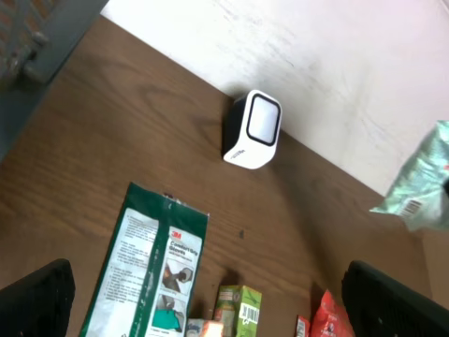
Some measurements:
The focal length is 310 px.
Operator: Homework: given the wrist camera view, must the robot's hand move up or down to point directly at the green packet near (x=144, y=288)? Answer in JSON.
Robot: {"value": "down"}
Operator: My fingers vs the green packet near (x=144, y=288): how far apart, left to right (metres)? Answer in JSON. Count left as positive.
Robot: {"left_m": 0.079}
Operator: How much reach is still needed along the approach axis to get level with the green packet near (x=144, y=288) (metres)? Answer in JSON.
Robot: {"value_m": 0.211}
